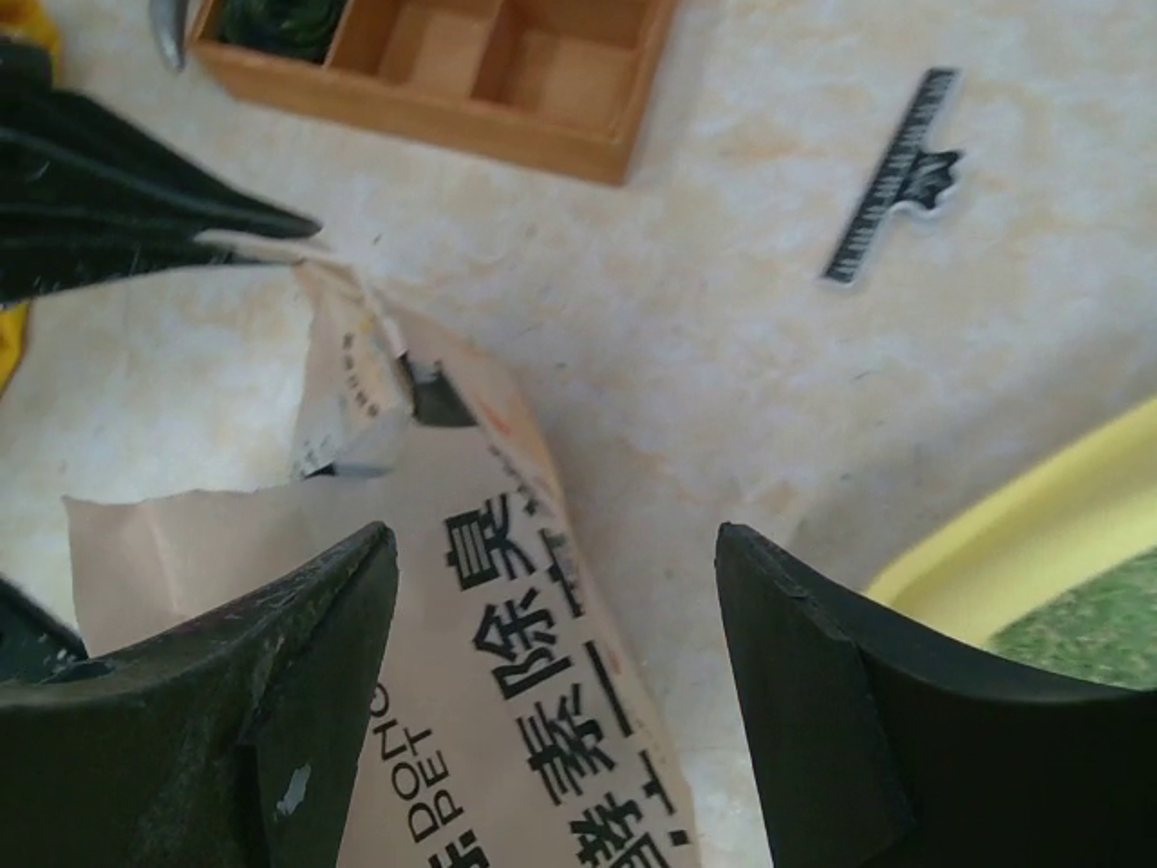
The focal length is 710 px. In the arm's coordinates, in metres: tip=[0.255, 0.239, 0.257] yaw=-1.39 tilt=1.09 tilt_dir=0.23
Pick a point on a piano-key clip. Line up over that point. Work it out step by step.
Piano-key clip: pixel (890, 176)
Going straight down, the gripper lands at: (604, 572)
Error right in the image ≈ 0.161 m
Error up in the image ≈ 0.217 m
Image right, in the arm's axes = (cos(yaw), sin(yaw)) = (cos(-1.39), sin(-1.39)) = (0.180, -0.984)
Image up, in the arm's axes = (-sin(yaw), cos(yaw)) = (0.984, 0.180)
Move = error right * image right + error up * image up = 0.161 * (0.180, -0.984) + 0.217 * (0.984, 0.180) = (0.243, -0.119) m
Target = tip + move = (0.255, 0.239) + (0.243, -0.119) = (0.498, 0.120) m
Length of the move = sqrt(0.243^2 + (-0.119)^2) = 0.271 m
Lined up before the move (within 0.02 m)? 0.271 >= 0.02, so no
